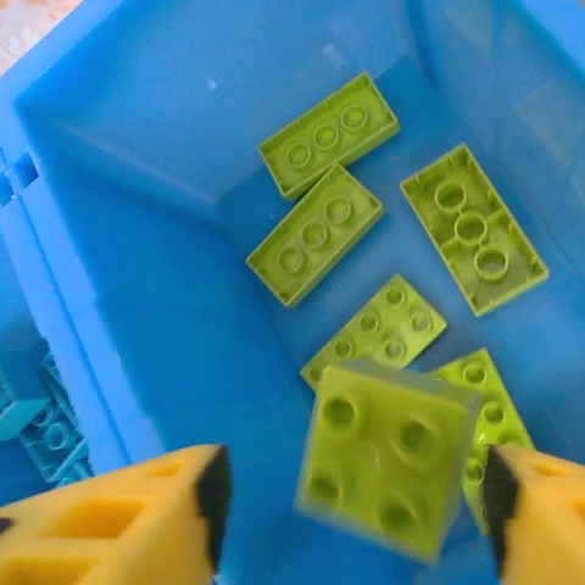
To shift the view from the blue brick at (3, 389) toward the lime-green studded plastic brick at (488, 252), should the camera pan left or right?
(A) right
(B) left
Answer: (A)
If I stand where the camera is, which way do I move my hand to go from the lime-green studded plastic brick at (488, 252) to the blue brick at (3, 389), right or left?
(A) right
(B) left
Answer: (B)
Suppose the image is cut down the middle and the two halves trade places. Would the part of the long bright-blue plastic bin at (129, 122) then sit in the left-hand half?
(A) no
(B) yes
Answer: (A)
